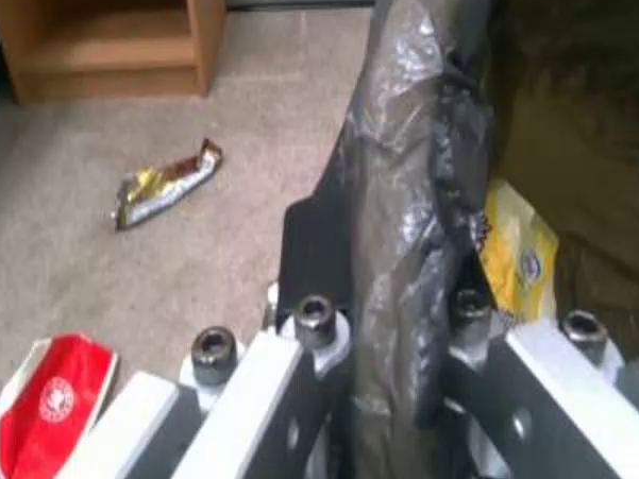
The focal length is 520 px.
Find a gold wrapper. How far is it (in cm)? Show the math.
Pixel: (150, 189)
Endpoints: (115, 209), (221, 151)
Apparent size = sqrt((221 - 115)^2 + (209 - 151)^2) = 121 px
True size: about 18.8 cm
Distance = focal length * true size / apparent size = 520 * 18.8 / 121 = 80.8 cm
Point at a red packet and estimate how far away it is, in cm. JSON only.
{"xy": [51, 401], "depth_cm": 57.0}
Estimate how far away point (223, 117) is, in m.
1.001
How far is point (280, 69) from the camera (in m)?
1.108
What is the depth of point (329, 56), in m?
1.136
